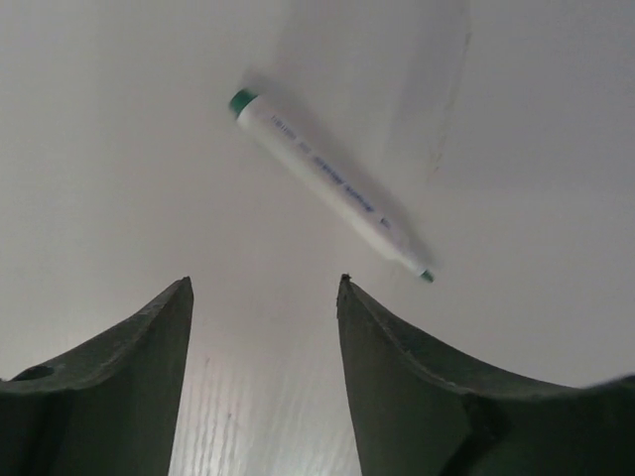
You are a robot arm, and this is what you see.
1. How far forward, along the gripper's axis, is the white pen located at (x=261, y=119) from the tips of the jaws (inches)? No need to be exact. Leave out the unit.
3
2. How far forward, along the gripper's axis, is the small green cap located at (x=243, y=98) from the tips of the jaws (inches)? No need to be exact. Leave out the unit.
3
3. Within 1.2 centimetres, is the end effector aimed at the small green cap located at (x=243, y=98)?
No
